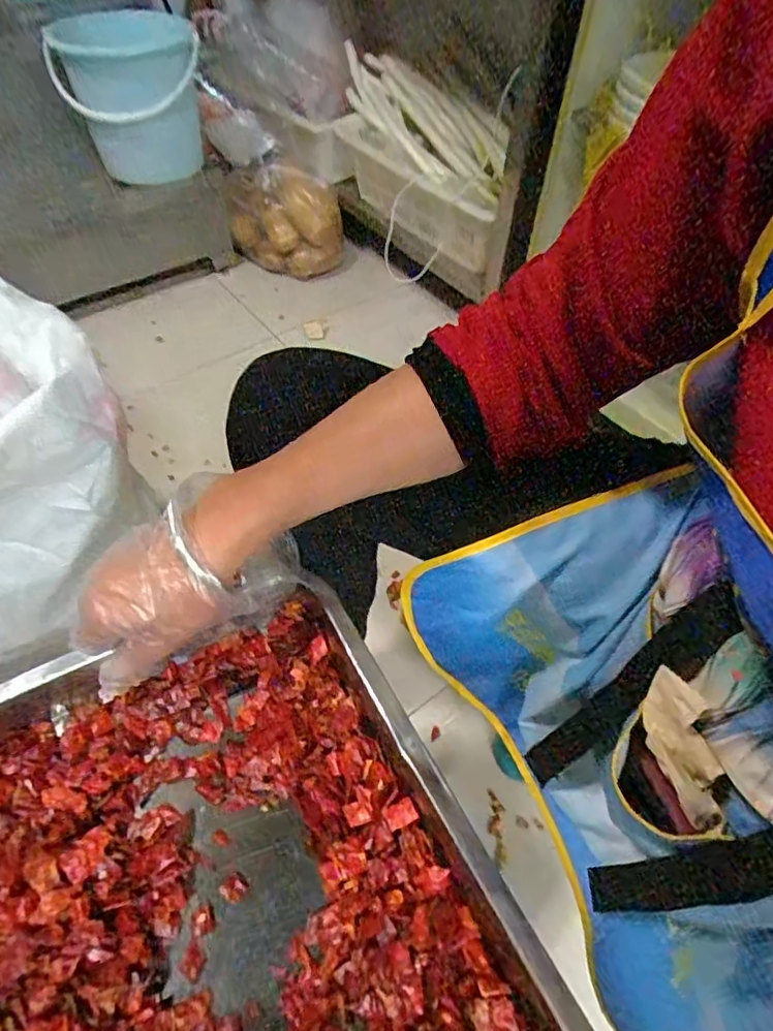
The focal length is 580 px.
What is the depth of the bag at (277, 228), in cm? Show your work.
Edge pixels: (228, 221), (342, 221)
Real size ~ 25.8 cm
Apparent size = 342 - 228 = 114 px
Distance = focal length * real size / apparent size = 580 * 25.8 / 114 = 131.3 cm
